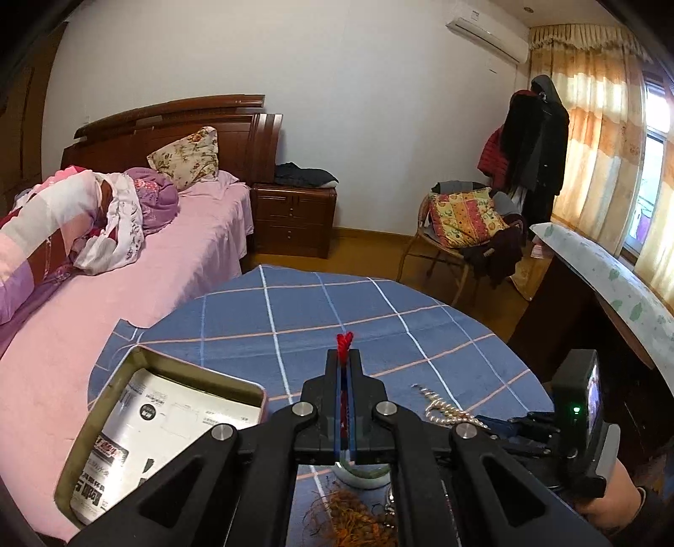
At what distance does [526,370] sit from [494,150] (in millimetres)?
1819

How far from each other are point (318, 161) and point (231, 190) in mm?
729

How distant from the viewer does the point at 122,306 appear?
472 mm

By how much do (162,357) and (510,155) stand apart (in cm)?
205.8

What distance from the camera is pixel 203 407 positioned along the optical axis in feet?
0.681

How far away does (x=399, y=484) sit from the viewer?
49 mm

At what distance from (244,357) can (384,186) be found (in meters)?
1.934

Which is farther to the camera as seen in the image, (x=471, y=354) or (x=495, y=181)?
(x=495, y=181)

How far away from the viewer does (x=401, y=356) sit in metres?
0.317

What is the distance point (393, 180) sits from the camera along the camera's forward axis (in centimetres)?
189.9

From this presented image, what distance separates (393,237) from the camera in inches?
85.79

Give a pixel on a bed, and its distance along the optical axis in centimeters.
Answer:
(158, 273), 61.0 centimeters

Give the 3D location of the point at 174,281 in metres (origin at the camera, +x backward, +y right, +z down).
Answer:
(-0.605, -0.448, -0.024)

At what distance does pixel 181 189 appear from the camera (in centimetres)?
117.6

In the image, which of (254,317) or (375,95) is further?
(375,95)

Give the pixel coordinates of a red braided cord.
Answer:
[344, 343]

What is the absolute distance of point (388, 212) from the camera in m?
2.054

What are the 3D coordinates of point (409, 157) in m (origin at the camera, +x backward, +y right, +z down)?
(-1.804, 0.552, -1.046)

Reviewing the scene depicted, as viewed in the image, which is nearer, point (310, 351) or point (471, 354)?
point (310, 351)

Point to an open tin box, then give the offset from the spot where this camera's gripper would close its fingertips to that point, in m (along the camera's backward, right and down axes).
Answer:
(139, 358), offset (-0.069, -0.202, 0.034)
